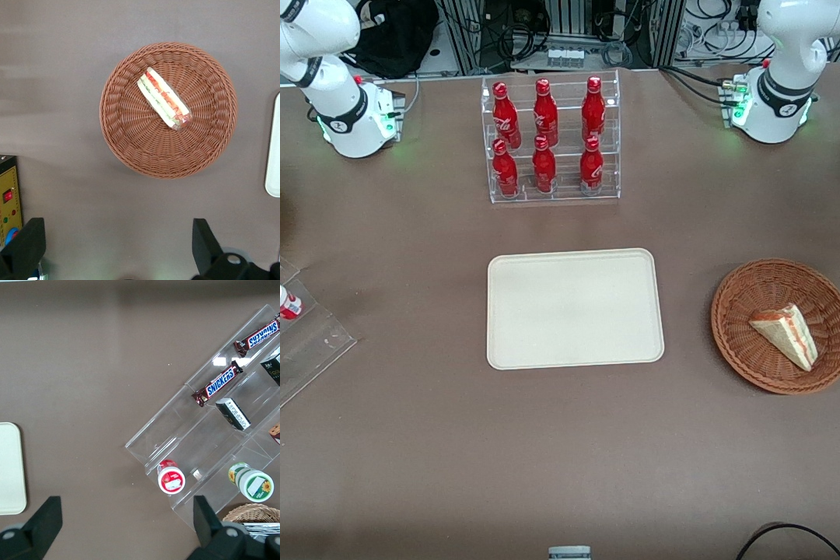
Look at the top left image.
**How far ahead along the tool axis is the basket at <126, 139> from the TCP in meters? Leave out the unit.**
0.437

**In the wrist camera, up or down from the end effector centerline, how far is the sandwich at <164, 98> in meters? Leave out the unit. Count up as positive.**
0.081

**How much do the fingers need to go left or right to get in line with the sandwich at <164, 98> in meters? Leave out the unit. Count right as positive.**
0.063

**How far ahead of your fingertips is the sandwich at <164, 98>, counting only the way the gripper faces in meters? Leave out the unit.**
0.340

